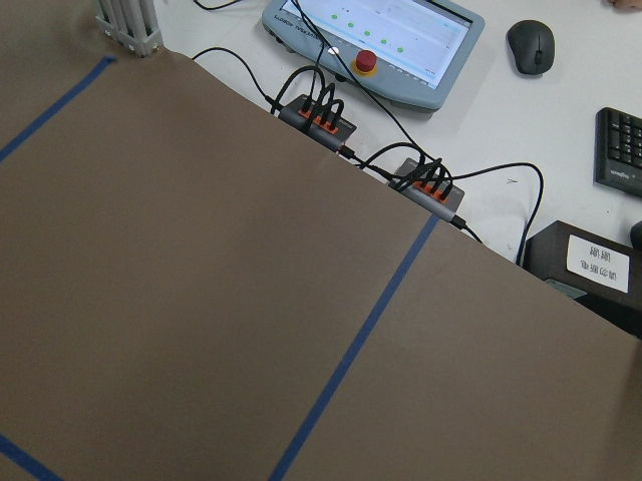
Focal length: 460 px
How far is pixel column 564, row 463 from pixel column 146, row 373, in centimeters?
About 39.1 centimeters
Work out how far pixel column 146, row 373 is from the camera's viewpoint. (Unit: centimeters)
About 40.6 centimeters
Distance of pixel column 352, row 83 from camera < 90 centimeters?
Yes
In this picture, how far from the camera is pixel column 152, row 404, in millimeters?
About 398 millimeters
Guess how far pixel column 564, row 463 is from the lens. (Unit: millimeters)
About 431 millimeters
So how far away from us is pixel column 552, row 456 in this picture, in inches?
About 17.0 inches
